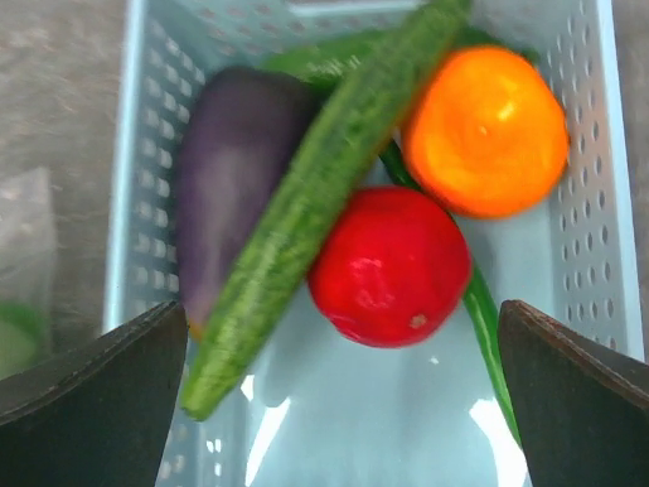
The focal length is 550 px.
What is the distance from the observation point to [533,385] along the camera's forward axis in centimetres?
11.9

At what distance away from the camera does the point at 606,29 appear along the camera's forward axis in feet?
0.72

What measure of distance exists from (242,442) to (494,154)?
195 mm

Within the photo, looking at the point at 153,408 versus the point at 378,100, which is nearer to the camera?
the point at 153,408

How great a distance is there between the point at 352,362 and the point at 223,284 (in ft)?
0.28

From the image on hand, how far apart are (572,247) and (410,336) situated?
92mm

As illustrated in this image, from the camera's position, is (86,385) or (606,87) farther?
(606,87)

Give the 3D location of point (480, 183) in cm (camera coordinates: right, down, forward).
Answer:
(7.1, -2.7, 24.5)

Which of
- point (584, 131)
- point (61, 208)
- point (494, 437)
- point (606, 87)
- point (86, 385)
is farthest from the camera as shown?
point (61, 208)

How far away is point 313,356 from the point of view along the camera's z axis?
294 mm

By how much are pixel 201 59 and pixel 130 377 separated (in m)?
0.23

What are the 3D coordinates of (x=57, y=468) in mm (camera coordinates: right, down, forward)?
(-41, 34, 84)

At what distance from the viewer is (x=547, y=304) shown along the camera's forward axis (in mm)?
282

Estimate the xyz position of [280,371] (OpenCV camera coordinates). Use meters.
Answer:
(-0.023, 0.069, 0.295)

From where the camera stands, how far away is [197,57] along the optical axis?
0.968 feet

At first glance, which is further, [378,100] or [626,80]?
[626,80]

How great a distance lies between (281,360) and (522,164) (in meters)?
0.16

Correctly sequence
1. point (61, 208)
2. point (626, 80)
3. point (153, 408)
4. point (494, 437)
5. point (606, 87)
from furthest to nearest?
point (61, 208) → point (626, 80) → point (494, 437) → point (606, 87) → point (153, 408)

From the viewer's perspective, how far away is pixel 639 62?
298 millimetres

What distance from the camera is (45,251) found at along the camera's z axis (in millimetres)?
330

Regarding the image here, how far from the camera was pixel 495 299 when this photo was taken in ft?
0.94

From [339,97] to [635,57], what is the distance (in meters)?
0.19

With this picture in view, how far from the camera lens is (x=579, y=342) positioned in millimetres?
107
